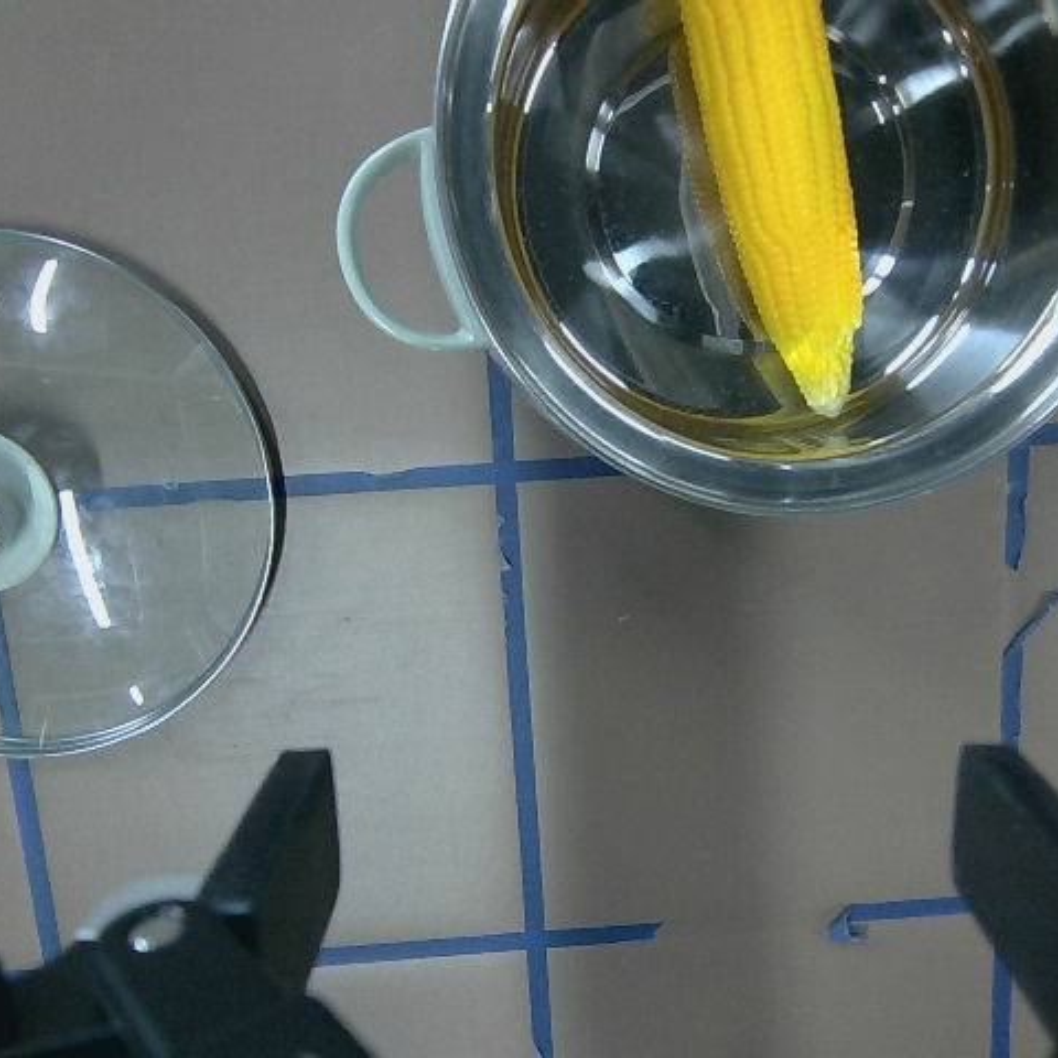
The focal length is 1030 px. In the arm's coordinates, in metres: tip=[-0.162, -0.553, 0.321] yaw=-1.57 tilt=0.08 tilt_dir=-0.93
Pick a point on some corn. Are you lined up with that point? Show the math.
Corn: pixel (759, 54)
Going straight down, the gripper lands at: (568, 498)
Gap right in the picture: about 0.065 m
Gap up in the picture: about 0.165 m
Picture right, in the arm's axes = (cos(yaw), sin(yaw)) = (cos(-1.57), sin(-1.57)) = (0.001, -1.000)
Picture up, in the arm's axes = (-sin(yaw), cos(yaw)) = (1.000, 0.001)
Move = gap right * picture right + gap up * picture up = 0.065 * (0.001, -1.000) + 0.165 * (1.000, 0.001) = (0.165, -0.065) m
Target = tip + move = (-0.162, -0.553) + (0.165, -0.065) = (0.003, -0.618) m
Length of the move = sqrt(0.165^2 + (-0.065)^2) = 0.177 m
Lined up (within 0.02 m)? 0.177 >= 0.02, so no
